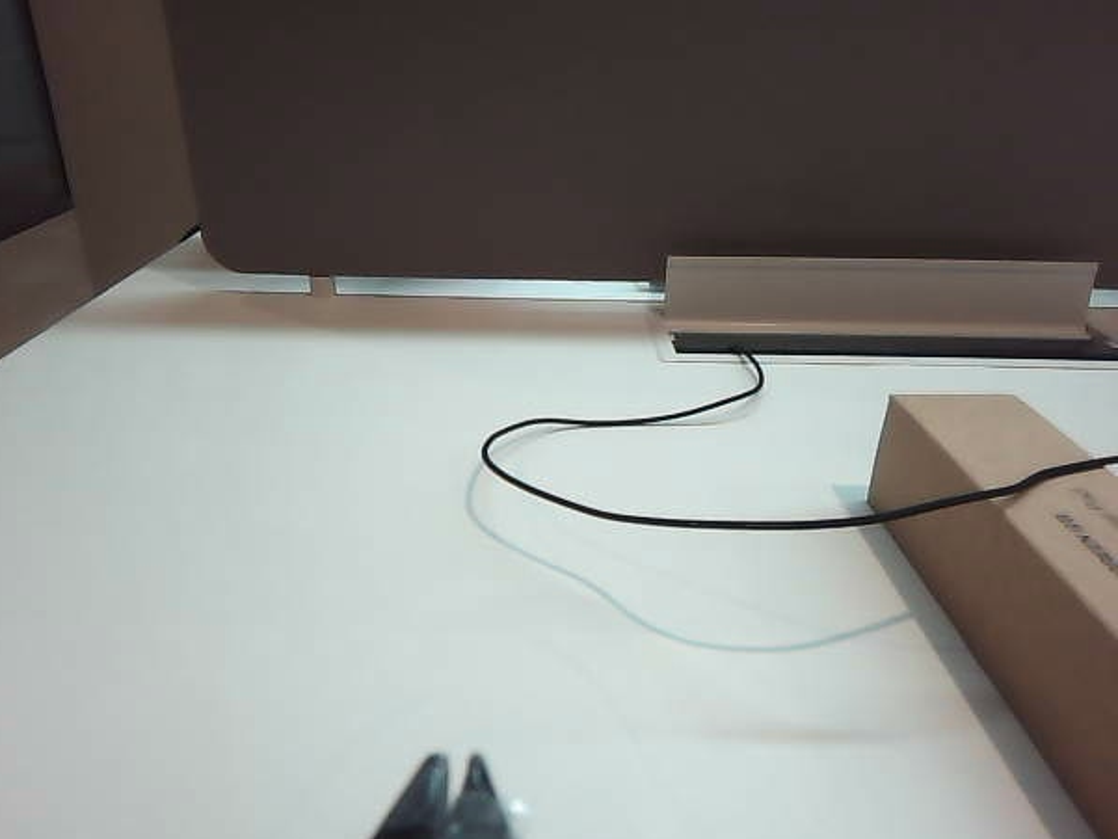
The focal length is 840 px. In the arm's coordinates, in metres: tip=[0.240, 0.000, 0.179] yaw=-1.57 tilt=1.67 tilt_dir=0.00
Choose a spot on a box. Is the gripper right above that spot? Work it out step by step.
Box: at (1025, 540)
Spot straight below the gripper: below the image
Gap right in the image: about 0.192 m
Gap up in the image: about 0.210 m
Image right, in the arm's axes = (cos(yaw), sin(yaw)) = (cos(-1.57), sin(-1.57)) = (0.001, -1.000)
Image up, in the arm's axes = (-sin(yaw), cos(yaw)) = (1.000, 0.001)
Move = gap right * image right + gap up * image up = 0.192 * (0.001, -1.000) + 0.210 * (1.000, 0.001) = (0.210, -0.192) m
New position = tip + move = (0.240, 0.000) + (0.210, -0.192) = (0.450, -0.192) m
Distance to move = sqrt(0.210^2 + (-0.192)^2) = 0.285 m
Lined up (within 0.02 m)? 0.285 >= 0.02, so no
